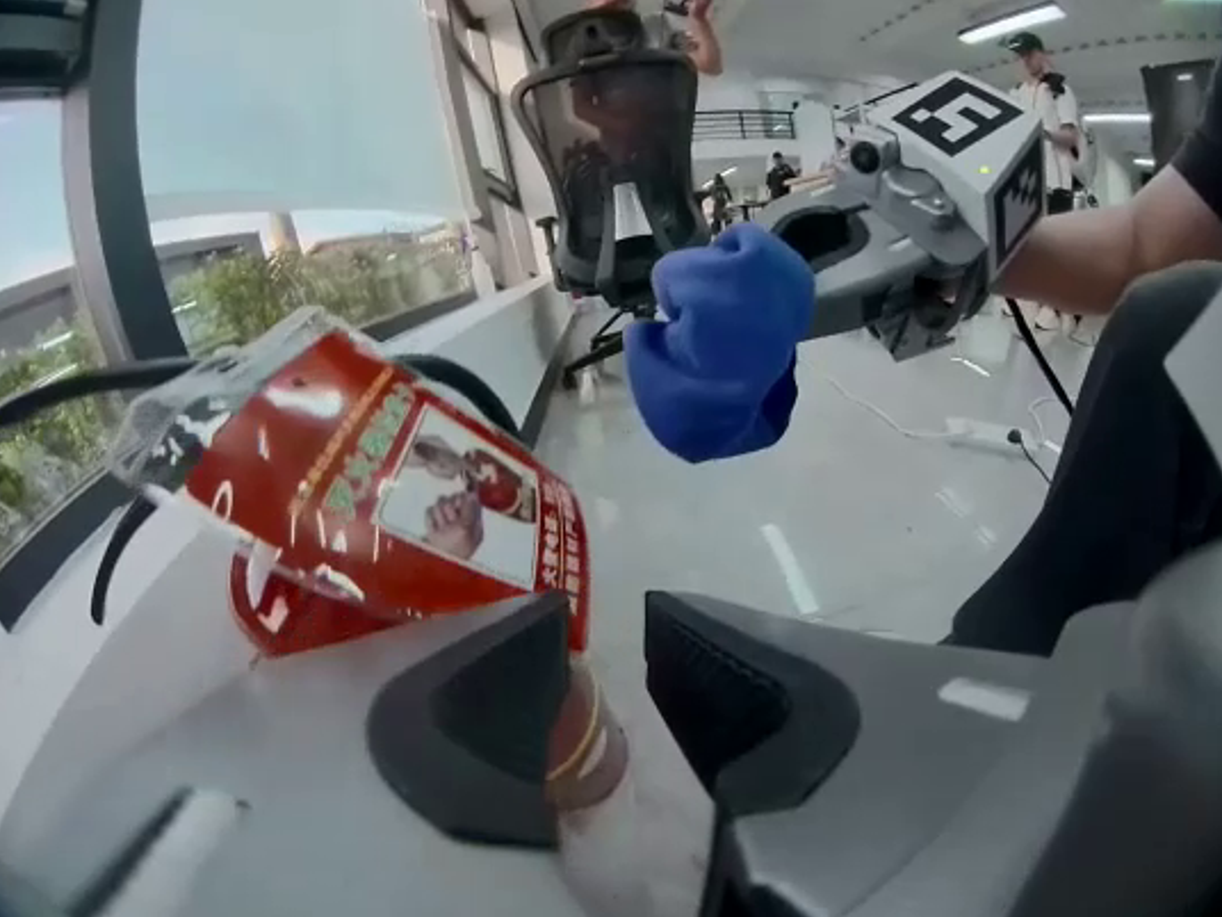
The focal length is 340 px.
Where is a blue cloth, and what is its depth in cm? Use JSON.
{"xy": [712, 379], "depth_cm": 12.4}
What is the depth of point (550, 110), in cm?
74.7
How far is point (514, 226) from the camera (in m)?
2.26
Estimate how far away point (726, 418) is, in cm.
12.8
